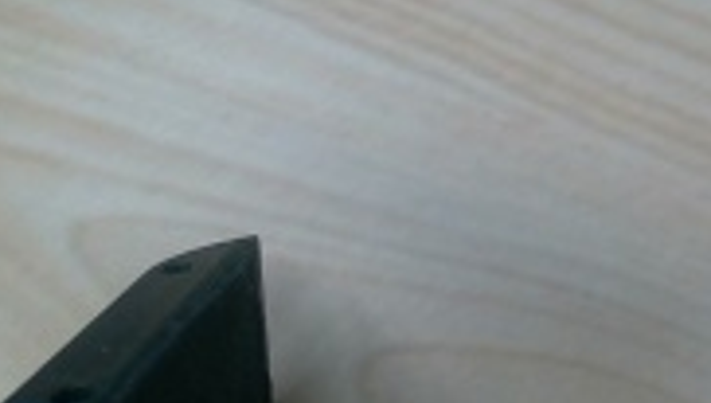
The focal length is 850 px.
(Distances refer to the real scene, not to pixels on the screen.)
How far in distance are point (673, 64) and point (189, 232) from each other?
0.07 metres

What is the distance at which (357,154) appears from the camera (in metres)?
0.12

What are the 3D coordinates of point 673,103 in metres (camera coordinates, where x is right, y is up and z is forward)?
(0.047, 0.015, 0.122)

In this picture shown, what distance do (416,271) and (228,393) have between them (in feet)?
0.12

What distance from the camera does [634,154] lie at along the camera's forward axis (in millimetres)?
118

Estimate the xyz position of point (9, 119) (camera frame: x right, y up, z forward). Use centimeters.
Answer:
(-5.0, 1.2, 13.6)

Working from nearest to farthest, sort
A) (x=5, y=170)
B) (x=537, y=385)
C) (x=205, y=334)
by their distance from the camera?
(x=205, y=334)
(x=537, y=385)
(x=5, y=170)

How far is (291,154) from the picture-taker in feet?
0.41

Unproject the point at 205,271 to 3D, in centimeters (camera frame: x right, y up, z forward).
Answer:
(-1.5, -0.7, 8.7)

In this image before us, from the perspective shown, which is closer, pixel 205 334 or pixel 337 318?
pixel 205 334

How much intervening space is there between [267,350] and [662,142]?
0.06 meters

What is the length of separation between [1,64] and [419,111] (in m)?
0.07

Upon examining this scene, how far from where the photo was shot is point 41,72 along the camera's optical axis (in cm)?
14.0

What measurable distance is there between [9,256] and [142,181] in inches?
0.79

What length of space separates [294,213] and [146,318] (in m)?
0.04

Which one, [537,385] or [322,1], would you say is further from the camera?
[322,1]

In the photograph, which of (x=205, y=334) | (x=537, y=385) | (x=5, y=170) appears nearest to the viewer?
(x=205, y=334)

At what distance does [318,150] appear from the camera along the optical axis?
125mm

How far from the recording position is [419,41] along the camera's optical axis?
13.4cm

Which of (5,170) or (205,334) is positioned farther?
(5,170)

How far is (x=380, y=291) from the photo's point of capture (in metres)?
0.11

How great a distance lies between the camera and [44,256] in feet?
0.40

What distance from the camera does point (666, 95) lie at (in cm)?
12.3
